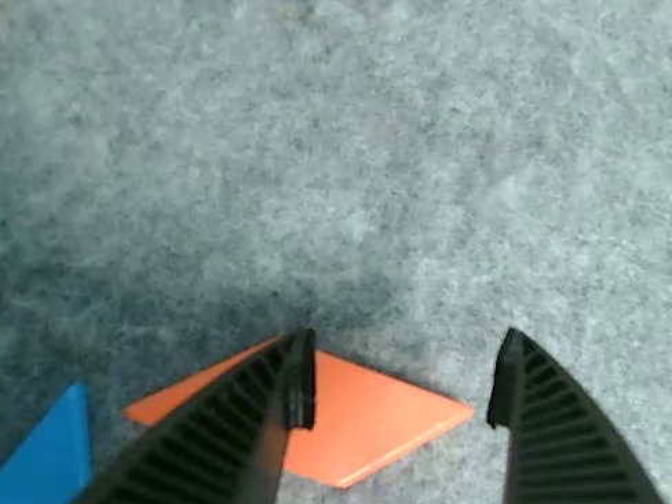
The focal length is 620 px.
Estimate the distance from the camera to the surface at (141, 150). No need to be exact. -> 14 centimeters
Which is the more distant of the surface at (664, 0) and the surface at (383, 303)? -> the surface at (664, 0)
Depth estimate for the surface at (528, 455), please. No need to be exact. -> 10 centimeters
Distance of the surface at (262, 294) from camera < 6.1 centimeters? -> no
